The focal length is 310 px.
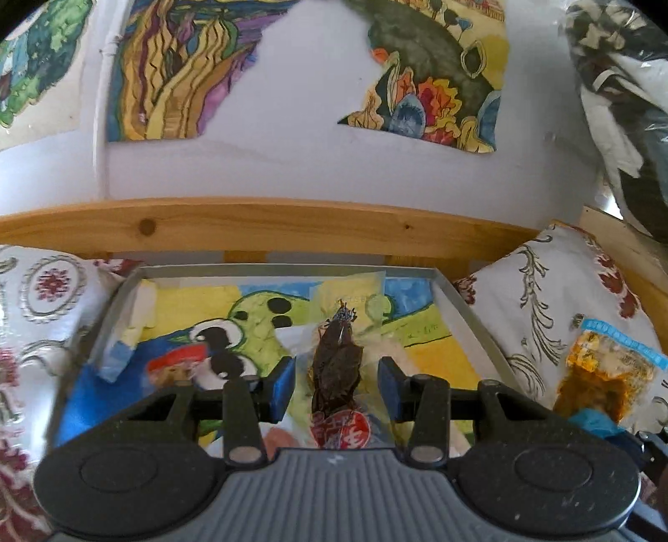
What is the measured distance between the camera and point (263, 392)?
99 millimetres

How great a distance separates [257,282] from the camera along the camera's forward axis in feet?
1.069

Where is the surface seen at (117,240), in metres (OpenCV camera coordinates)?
(-0.235, -0.053, 0.267)

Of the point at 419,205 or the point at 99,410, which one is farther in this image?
the point at 419,205

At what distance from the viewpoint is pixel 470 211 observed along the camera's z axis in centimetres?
42.9

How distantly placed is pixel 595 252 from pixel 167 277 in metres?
0.486

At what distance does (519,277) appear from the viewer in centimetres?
29.0

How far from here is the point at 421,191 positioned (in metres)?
0.399

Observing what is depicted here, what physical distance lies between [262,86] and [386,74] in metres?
0.153

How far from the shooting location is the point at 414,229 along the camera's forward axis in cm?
34.4

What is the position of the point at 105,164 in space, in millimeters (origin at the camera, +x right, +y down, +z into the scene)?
(-286, -154, 278)

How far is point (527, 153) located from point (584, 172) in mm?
191

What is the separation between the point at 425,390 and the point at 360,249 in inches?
10.39

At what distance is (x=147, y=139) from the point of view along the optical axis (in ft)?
0.934

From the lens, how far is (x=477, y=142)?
0.380 m

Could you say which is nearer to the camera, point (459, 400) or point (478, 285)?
point (459, 400)

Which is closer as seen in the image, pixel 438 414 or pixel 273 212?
pixel 438 414

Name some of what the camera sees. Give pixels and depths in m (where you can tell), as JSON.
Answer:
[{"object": "blue strip", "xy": [623, 341]}, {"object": "dark brown snack", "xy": [336, 367], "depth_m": 0.149}, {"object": "grey tray", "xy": [472, 329], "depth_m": 0.296}, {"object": "wooden rail", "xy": [267, 224], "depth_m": 0.307}, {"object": "patterned cloth", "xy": [555, 299], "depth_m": 0.262}]
